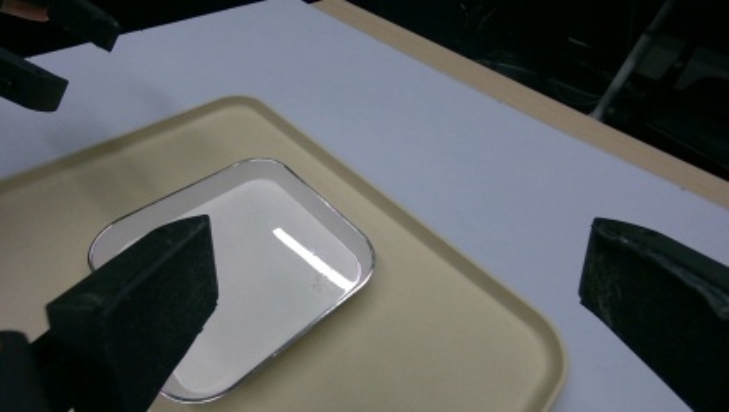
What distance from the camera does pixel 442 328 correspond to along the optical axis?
244 millimetres

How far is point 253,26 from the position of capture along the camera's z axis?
52.9 cm

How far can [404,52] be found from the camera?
52.5 centimetres

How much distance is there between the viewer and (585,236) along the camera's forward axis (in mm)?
311

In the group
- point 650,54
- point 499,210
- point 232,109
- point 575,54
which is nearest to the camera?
point 499,210

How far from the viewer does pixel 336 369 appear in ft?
0.73

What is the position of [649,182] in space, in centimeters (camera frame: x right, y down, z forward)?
(28.0, -2.2, 36.4)

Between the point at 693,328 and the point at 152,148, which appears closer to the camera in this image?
the point at 693,328

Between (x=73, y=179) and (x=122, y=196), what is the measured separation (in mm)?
50

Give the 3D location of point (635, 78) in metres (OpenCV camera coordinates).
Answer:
(1.017, -0.479, 1.389)

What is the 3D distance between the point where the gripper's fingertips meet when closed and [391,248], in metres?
0.17

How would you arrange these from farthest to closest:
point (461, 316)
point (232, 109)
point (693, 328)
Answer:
1. point (232, 109)
2. point (461, 316)
3. point (693, 328)

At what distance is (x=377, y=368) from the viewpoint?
0.737 feet

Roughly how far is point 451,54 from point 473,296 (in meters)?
0.40

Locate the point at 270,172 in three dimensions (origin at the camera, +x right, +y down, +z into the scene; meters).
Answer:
(-0.082, -0.029, 0.328)

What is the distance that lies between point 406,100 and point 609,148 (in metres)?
0.23

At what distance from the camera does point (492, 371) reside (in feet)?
0.75

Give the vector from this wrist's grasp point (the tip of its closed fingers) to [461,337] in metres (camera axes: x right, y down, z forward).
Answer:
(0.054, 0.079, 0.128)

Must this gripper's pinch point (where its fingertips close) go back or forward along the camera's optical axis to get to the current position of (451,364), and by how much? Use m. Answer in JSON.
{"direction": "forward", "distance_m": 0.116}

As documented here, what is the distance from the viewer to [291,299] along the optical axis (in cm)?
25.0

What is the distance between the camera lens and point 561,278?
28.0 centimetres

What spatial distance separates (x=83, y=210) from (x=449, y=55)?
0.47 metres

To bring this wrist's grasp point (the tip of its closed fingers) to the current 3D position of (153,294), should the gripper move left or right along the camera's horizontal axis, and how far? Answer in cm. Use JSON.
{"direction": "left", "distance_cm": 4.5}

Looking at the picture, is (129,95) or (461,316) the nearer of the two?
(461,316)

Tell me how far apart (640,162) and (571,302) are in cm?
22.5

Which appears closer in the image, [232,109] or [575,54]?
[232,109]

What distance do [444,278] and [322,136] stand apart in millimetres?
188
